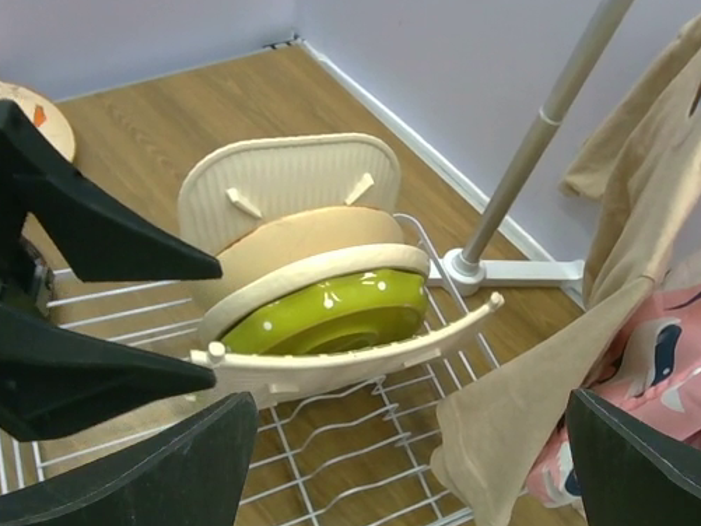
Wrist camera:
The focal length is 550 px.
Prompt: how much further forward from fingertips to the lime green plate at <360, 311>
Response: 0.201 metres

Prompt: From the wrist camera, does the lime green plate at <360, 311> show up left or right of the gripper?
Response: left

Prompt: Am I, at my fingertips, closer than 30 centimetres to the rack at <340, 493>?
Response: nope

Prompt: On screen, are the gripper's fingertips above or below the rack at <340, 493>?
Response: above

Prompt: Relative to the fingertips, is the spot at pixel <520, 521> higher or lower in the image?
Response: lower

